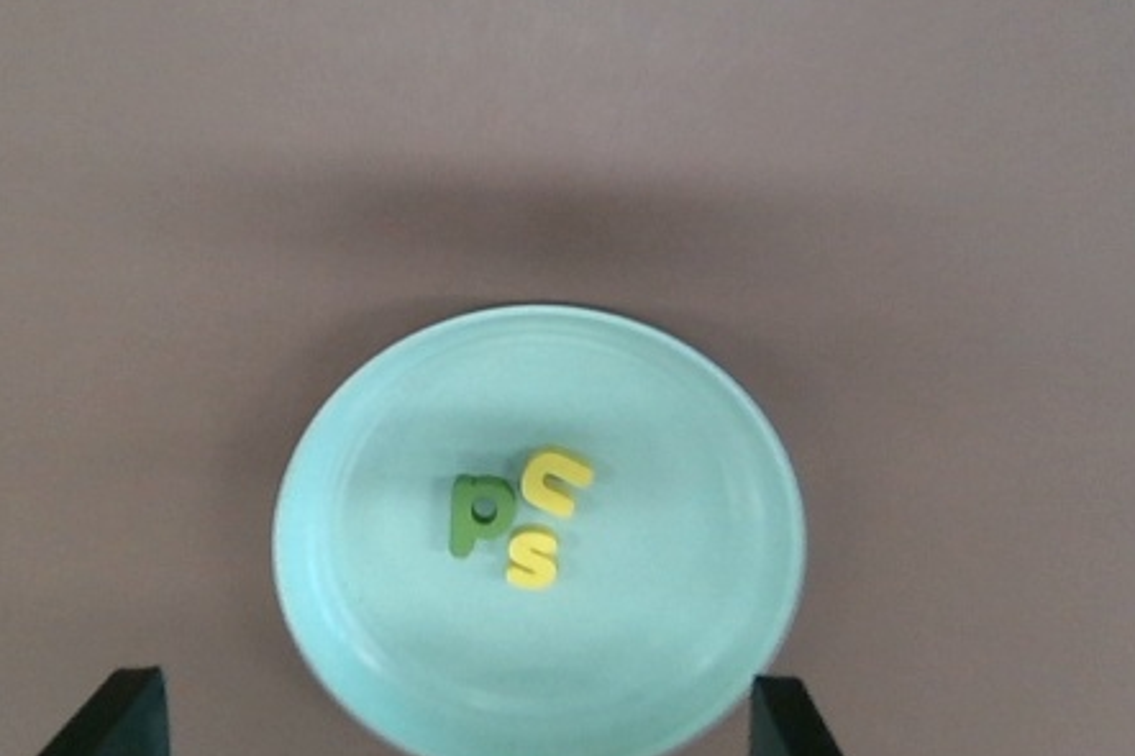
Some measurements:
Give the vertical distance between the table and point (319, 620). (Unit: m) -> It's 0.021 metres up.
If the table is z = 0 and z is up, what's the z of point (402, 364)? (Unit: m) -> Its height is 0.016 metres.
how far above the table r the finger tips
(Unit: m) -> The tips are 0.222 metres up.
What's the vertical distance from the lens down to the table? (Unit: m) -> The camera is at 0.363 metres.
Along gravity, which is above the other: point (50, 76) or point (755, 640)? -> It's point (755, 640).
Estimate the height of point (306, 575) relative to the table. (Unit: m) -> Its height is 0.021 metres.
